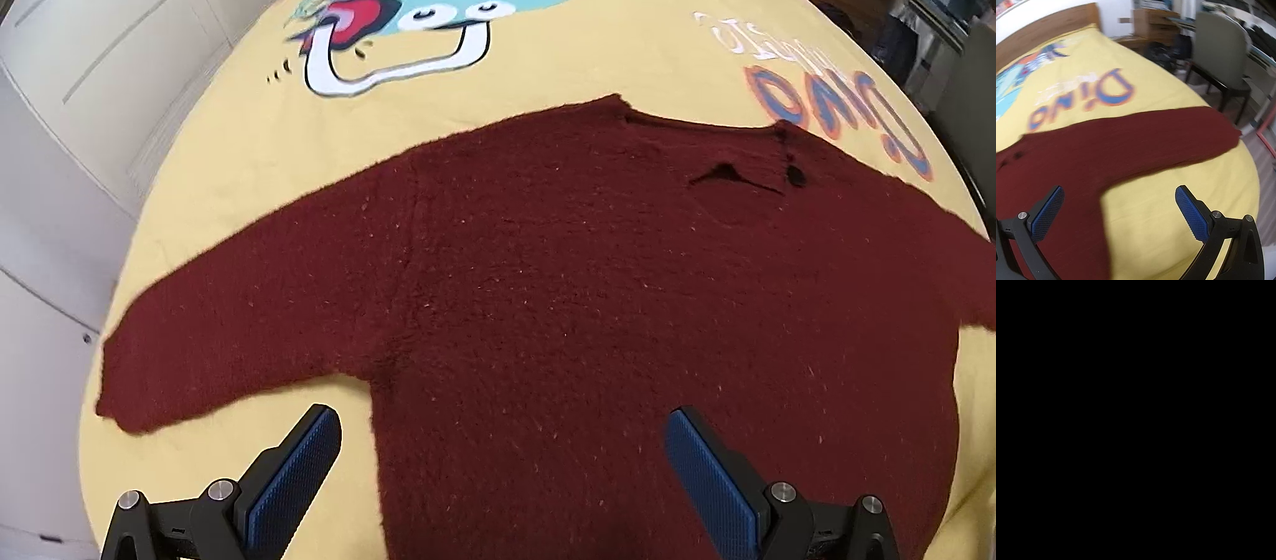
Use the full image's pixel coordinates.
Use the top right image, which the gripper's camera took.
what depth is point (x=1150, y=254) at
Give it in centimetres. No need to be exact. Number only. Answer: 16
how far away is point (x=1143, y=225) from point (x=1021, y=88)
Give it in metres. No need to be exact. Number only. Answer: 0.85
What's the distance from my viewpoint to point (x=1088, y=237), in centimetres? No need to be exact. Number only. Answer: 17
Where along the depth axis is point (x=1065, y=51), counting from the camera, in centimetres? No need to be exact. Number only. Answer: 80
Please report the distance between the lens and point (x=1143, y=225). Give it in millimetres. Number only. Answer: 191
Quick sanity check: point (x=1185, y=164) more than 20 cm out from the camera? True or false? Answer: true
